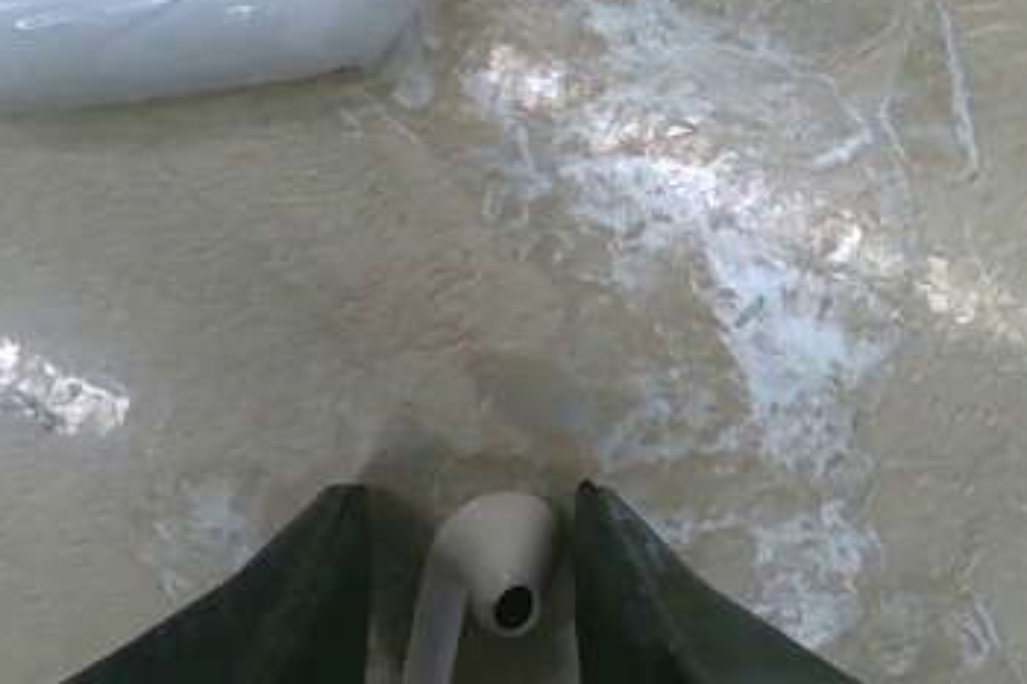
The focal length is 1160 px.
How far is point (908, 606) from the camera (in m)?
0.155
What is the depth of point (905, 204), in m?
0.147
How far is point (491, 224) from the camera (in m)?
0.147
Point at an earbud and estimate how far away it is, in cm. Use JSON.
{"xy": [494, 547], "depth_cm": 14.9}
